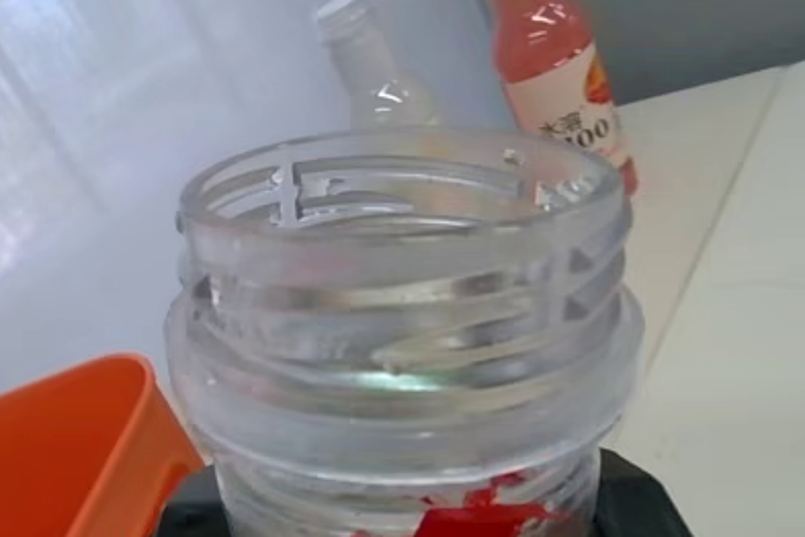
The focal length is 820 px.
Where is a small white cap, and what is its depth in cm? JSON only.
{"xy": [343, 17], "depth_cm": 52.2}
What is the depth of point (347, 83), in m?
0.548
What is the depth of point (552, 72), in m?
0.526
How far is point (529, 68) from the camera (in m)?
0.530
